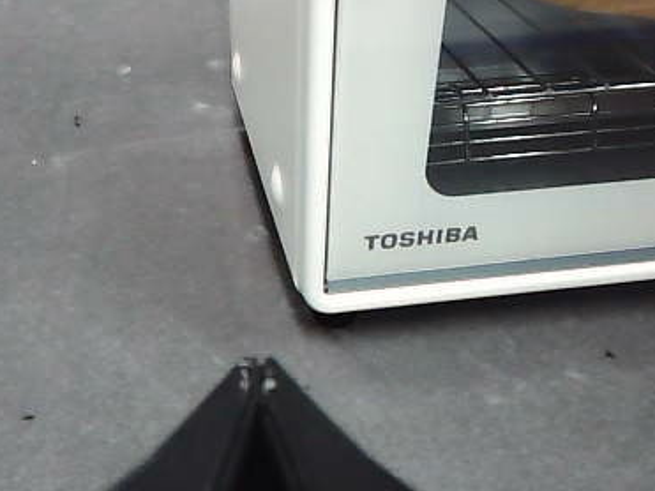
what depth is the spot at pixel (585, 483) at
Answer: 265 mm
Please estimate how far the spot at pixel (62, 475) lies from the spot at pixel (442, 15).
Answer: 186 mm
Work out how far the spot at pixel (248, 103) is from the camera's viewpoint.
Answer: 384 mm
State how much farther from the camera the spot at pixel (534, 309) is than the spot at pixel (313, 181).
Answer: 72 mm
